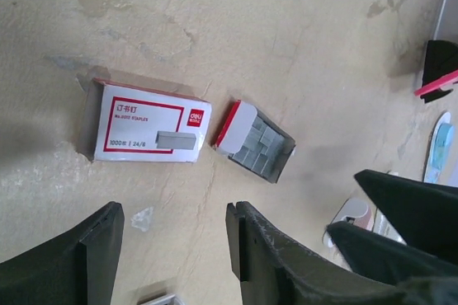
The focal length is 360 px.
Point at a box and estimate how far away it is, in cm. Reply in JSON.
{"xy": [253, 141], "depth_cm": 25.2}
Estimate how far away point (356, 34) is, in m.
0.313
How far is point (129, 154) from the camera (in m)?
0.179
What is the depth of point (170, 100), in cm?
18.4
